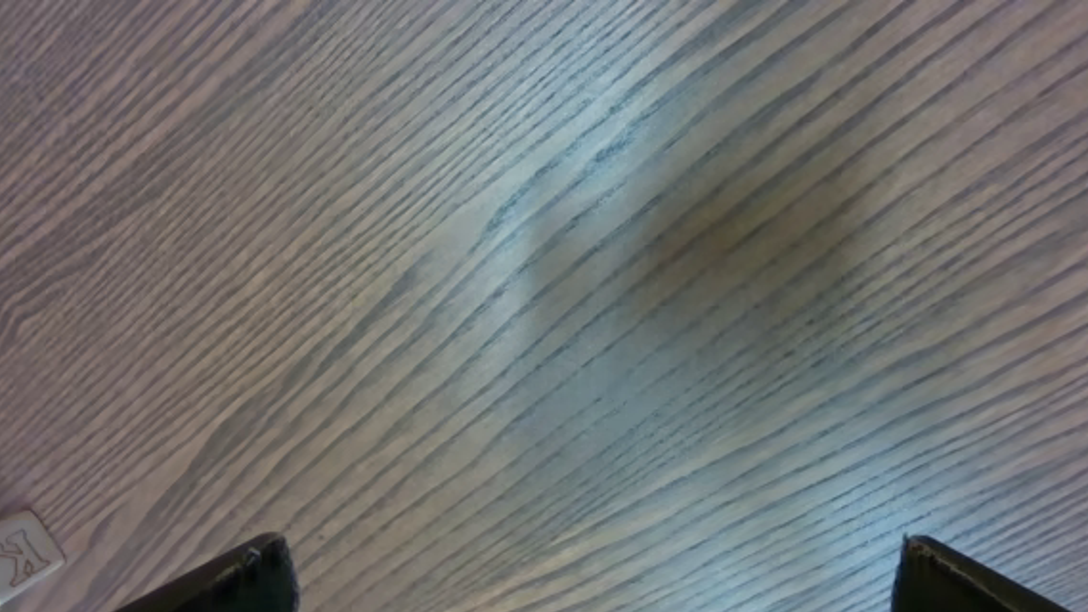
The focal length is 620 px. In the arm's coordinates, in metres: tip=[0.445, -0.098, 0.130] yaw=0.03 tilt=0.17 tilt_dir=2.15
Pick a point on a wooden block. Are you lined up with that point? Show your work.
Wooden block: pixel (25, 557)
Spot straight below the gripper: (628, 335)
Gap right in the picture ≈ -0.263 m
Gap up in the picture ≈ -0.107 m
Picture right, in the arm's axes = (cos(yaw), sin(yaw)) = (cos(0.03), sin(0.03)) = (1.000, 0.030)
Picture up, in the arm's axes = (-sin(yaw), cos(yaw)) = (-0.030, 1.000)
Move = gap right × picture right + gap up × picture up = -0.263 × (1.000, 0.030) + (-0.107) × (-0.030, 1.000) = (-0.260, -0.115) m
New position = tip + move = (0.445, -0.098) + (-0.260, -0.115) = (0.185, -0.213) m
Length of the move = √((-0.260)² + (-0.115)²) = 0.284 m
Lined up (within 0.02 m)? 0.284 ≥ 0.02, so no
